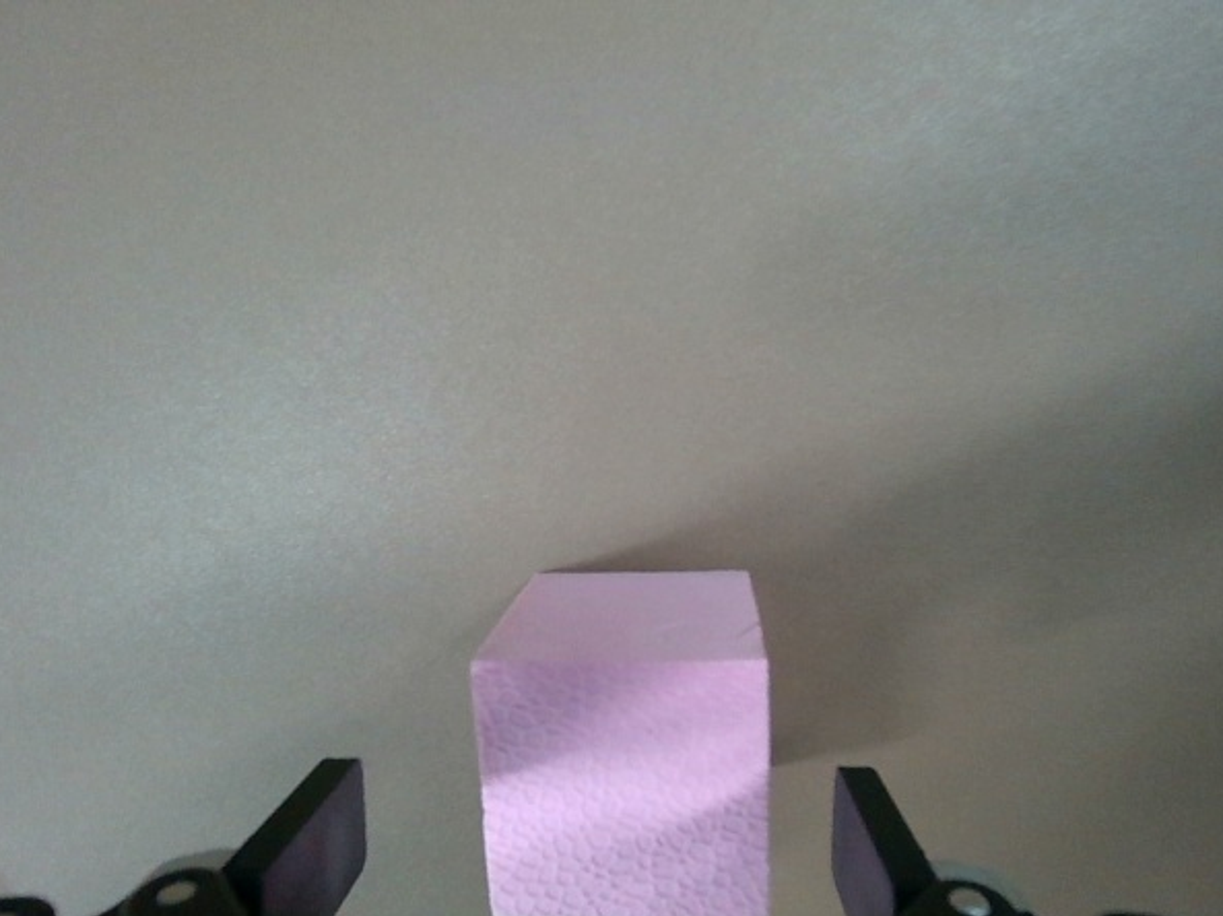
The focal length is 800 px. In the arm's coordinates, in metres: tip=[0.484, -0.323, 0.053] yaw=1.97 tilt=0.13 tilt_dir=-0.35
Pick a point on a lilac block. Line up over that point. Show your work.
Lilac block: pixel (617, 681)
Spot straight below the gripper: (599, 806)
Error right in the image ≈ 0.004 m
Error up in the image ≈ 0.029 m
Image right, in the arm's axes = (cos(yaw), sin(yaw)) = (cos(1.97), sin(1.97)) = (-0.389, 0.921)
Image up, in the arm's axes = (-sin(yaw), cos(yaw)) = (-0.921, -0.389)
Move = error right × image right + error up × image up = 0.004 × (-0.389, 0.921) + 0.029 × (-0.921, -0.389) = (-0.028, -0.008) m
Target = tip + move = (0.484, -0.323) + (-0.028, -0.008) = (0.456, -0.331) m
Length of the move = √((-0.028)² + (-0.008)²) = 0.029 m
Lined up before the move (within 0.02 m)? 0.029 ≥ 0.02, so no
